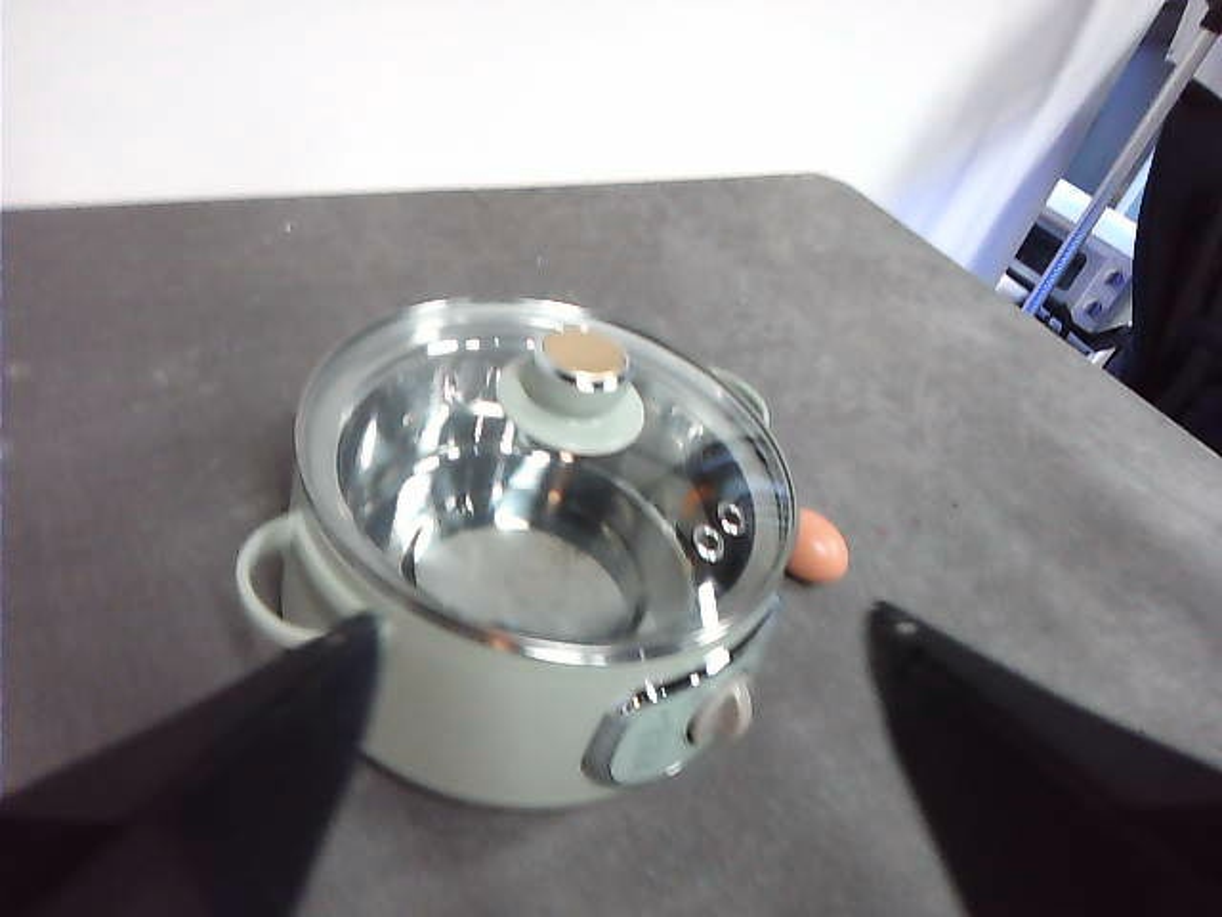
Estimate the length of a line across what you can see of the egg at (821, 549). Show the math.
Real span ≈ 4.3 cm
Edge pixels: (814, 581), (828, 520)
Apparent span = sqrt((828 - 814)^2 + (581 - 520)^2) = 63 px
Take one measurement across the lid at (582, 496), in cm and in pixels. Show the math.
Real span ≈ 23.6 cm
Edge pixels: (312, 380), (778, 580)
Apparent span = sqrt((778 - 312)^2 + (580 - 380)^2) = 507 px
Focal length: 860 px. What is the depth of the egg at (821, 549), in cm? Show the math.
Depth = focal length * real span / apparent span = 860 * 4.3 / 63 = 58.7 cm
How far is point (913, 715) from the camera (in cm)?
11.6
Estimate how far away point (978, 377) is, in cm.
85.7
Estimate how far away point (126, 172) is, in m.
0.698
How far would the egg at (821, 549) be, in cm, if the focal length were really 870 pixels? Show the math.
Depth = focal length * real span / apparent span = 870 * 4.3 / 63 = 59.4 cm
